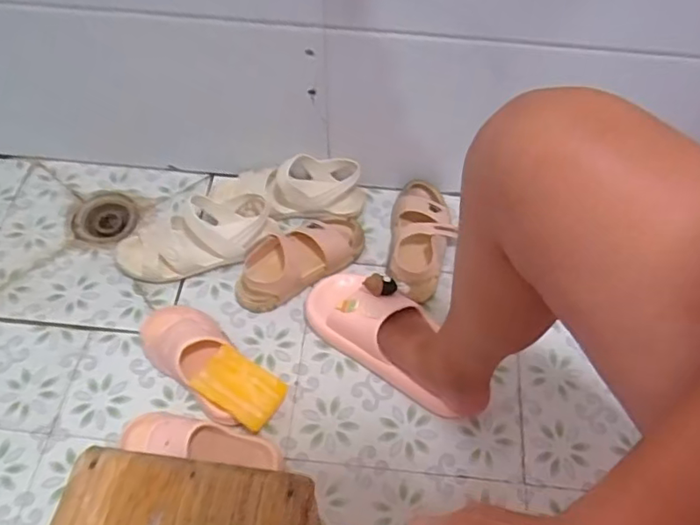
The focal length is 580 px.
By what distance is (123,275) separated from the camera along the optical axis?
2.942ft

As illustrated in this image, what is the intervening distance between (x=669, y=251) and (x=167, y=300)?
0.713 meters

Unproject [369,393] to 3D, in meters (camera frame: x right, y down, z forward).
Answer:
(0.026, 0.178, 0.788)

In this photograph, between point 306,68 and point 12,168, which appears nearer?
point 306,68

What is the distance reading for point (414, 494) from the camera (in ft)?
2.335

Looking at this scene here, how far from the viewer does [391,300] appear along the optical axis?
0.782m

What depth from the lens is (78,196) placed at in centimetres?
99.2

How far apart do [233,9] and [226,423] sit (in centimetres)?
53.1

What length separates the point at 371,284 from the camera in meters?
0.778

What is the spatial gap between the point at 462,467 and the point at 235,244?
45.0cm

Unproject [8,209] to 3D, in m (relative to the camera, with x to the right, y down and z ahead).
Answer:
(-0.560, -0.087, 0.964)

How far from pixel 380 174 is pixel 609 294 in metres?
0.635

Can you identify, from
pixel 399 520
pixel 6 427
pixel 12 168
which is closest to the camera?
pixel 399 520

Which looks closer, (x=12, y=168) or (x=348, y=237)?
(x=348, y=237)

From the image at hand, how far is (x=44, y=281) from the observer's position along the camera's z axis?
2.916ft

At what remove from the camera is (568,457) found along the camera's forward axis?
2.414 feet

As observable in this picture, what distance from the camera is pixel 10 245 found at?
3.033 feet

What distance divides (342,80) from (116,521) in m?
0.604

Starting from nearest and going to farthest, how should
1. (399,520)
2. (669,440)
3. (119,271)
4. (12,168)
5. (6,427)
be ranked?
(669,440)
(399,520)
(6,427)
(119,271)
(12,168)

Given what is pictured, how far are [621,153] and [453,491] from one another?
50.4 centimetres

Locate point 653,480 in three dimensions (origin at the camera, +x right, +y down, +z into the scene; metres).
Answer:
(0.168, 0.121, 0.318)

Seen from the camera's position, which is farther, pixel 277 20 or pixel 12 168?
pixel 12 168

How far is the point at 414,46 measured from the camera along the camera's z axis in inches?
29.24
